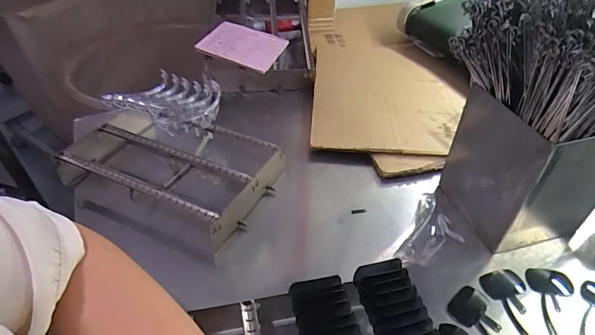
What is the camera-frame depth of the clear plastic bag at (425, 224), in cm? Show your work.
Edge pixels: (393, 255), (450, 220)
True span parallel to the image plane ~ 9.9 cm
Apparent span = sqrt((450 - 393)**2 + (255 - 220)**2) = 67 px
Focal length ~ 380 px
Distance from the camera = focal length * true span / apparent span = 380 * 9.9 / 67 = 56.1 cm
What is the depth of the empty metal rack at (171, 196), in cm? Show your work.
Edge pixels: (60, 152), (245, 226)
True span parallel to the image plane ~ 33.5 cm
Apparent span = sqrt((245 - 60)**2 + (226 - 152)**2) = 199 px
Distance from the camera = focal length * true span / apparent span = 380 * 33.5 / 199 = 64.0 cm
